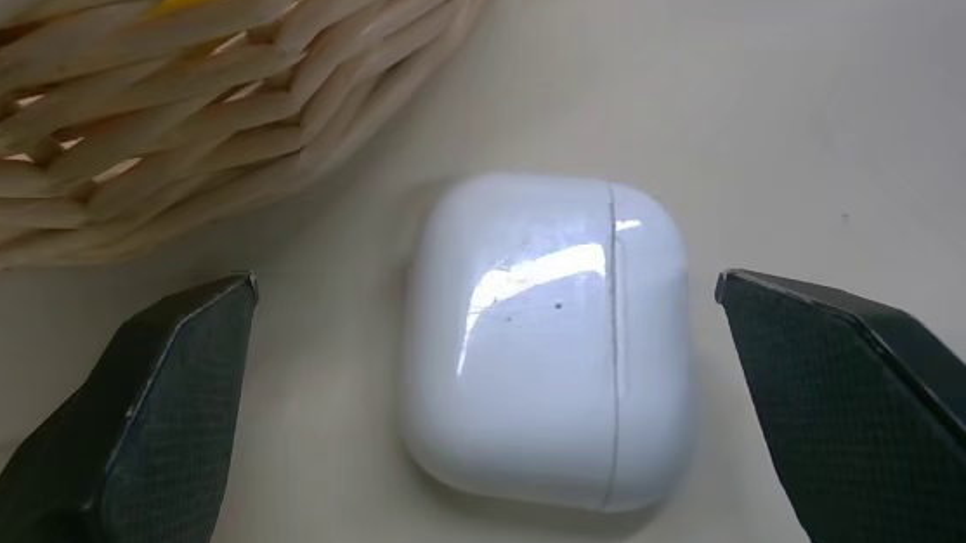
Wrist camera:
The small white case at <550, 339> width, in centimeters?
4.3 cm
